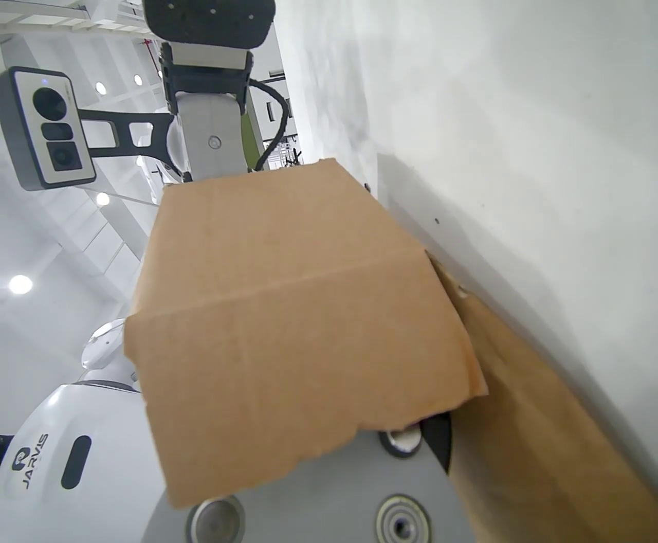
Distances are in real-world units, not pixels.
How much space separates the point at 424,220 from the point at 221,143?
0.14 metres

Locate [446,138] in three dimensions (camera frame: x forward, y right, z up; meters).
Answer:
(0.061, 0.032, 0.031)

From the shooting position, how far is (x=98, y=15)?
126.20 inches

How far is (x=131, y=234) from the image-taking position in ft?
14.63

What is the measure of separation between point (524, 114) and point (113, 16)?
19.961ft

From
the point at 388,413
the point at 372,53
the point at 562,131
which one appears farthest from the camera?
the point at 372,53

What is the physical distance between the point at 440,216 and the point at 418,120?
0.097 feet

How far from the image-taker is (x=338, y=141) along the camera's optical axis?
18.7 cm

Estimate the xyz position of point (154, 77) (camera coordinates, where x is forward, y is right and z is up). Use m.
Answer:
(5.241, -3.817, 4.115)

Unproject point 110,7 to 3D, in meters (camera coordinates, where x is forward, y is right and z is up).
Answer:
(3.290, -3.310, 3.919)

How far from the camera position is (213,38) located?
0.11 meters

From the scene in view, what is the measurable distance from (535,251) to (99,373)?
67.9cm

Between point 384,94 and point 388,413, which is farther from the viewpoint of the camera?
point 384,94

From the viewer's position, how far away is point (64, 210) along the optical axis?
3405mm

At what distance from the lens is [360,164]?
0.15 m

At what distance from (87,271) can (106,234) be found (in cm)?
67.3

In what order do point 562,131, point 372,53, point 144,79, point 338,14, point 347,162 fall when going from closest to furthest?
point 562,131
point 372,53
point 338,14
point 347,162
point 144,79

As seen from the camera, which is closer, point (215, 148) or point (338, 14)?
point (338, 14)

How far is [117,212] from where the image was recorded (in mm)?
4252

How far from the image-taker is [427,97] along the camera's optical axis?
0.211 feet

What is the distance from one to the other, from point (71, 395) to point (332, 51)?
598 mm

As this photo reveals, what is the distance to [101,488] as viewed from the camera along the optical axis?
11.58 inches
